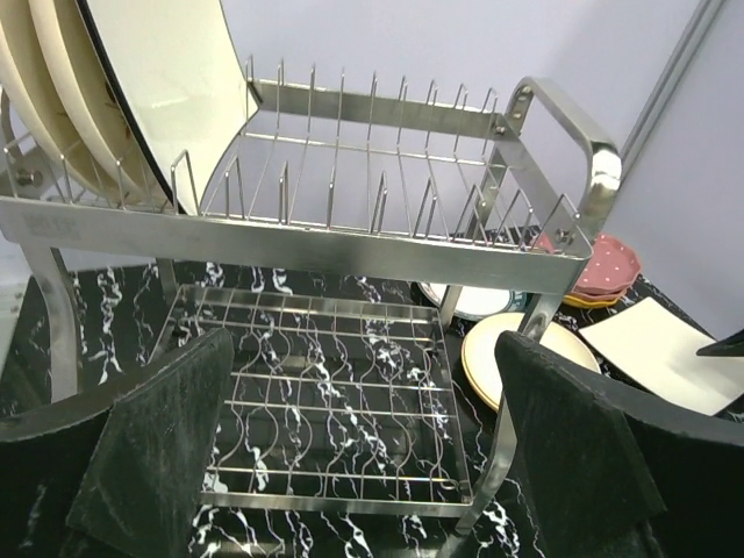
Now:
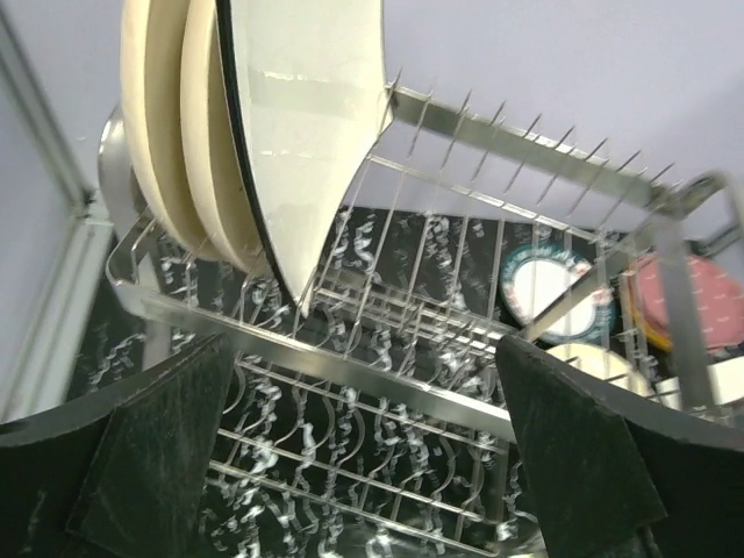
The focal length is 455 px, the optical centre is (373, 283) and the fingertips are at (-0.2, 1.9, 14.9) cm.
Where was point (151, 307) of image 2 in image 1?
[33, 219]
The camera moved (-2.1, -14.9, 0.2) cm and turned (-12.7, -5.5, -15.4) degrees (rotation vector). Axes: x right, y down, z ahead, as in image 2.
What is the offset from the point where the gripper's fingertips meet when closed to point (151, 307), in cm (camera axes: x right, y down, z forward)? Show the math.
In image 1: (33, 219)
Lens distortion: small
With the camera's turn undone = (33, 219) rotated by (12.7, 5.5, 15.4) degrees = (116, 34)
Disparity in y = 34 − 307 = -273 px
Pixels from centre = 34 − 283 = -249 px
Depth = (focal length × move down − pixels from centre × move ahead) / disparity = (455 × (-14.9) − (-249) × 0.2) / (-273) = (-6779.5 − (-49.8)) / (-273) = -6729.7 / (-273) = 24.7 cm
Right of the camera = (x − centre x) × depth / focal length = (151 − 373) × 24.7 / 455 = -12.1 cm
Down from the camera = (y − centre y) × depth / focal length = (307 − 283) × 24.7 / 455 = 1.3 cm
Offset = (right, down, depth) − fingertips = (-12.1, 1.3, 24.7) − (-0.2, 1.9, 14.9) = (-11.9, -0.6, 9.8) cm
Would the fingertips close on that exact spot? no
